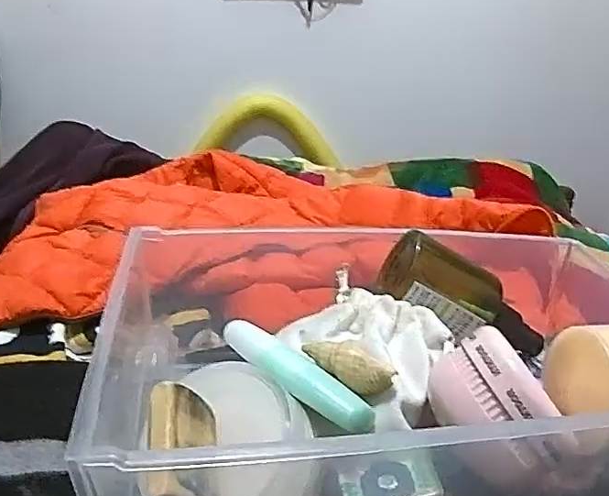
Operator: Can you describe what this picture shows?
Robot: A clear plastic bin holds a mint green tube, a shell, a white cloth pouch, a brown bottle and other small items, with an orange quilted item and other fabrics behind it.
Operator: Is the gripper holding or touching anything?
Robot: Nothing that can be seen
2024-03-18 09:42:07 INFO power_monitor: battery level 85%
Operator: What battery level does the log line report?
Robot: The log line reports a battery level of 85%.
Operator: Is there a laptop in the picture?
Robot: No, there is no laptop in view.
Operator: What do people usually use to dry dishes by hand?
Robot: A dish towel
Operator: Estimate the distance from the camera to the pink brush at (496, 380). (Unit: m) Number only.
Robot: 0.18
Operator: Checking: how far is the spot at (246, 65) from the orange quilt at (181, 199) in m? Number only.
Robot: 1.12
